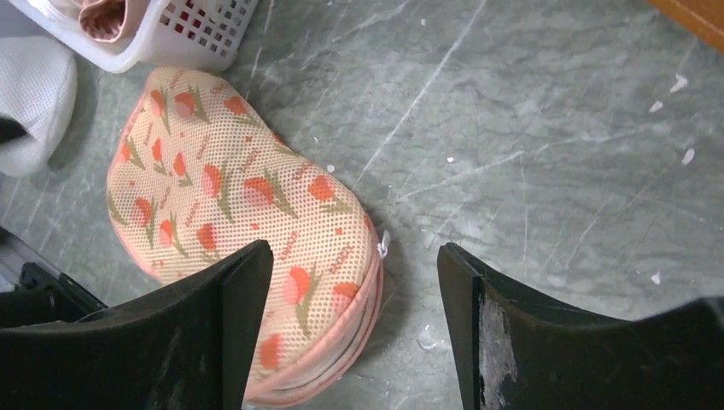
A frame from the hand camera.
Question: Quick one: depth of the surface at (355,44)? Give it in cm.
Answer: About 30.0 centimeters.

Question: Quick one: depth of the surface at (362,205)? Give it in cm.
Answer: About 28.3 centimeters.

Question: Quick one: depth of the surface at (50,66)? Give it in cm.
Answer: About 46.4 centimeters.

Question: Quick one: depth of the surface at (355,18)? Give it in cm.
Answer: About 30.3 centimeters.

